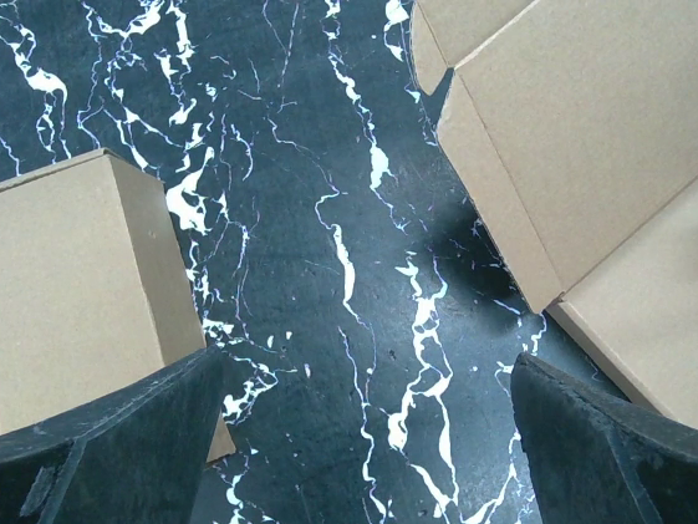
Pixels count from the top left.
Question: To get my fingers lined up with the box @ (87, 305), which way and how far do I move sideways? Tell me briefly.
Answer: Approximately 14.7 cm left.

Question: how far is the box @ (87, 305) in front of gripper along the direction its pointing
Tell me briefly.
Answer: Approx. 7.9 cm.

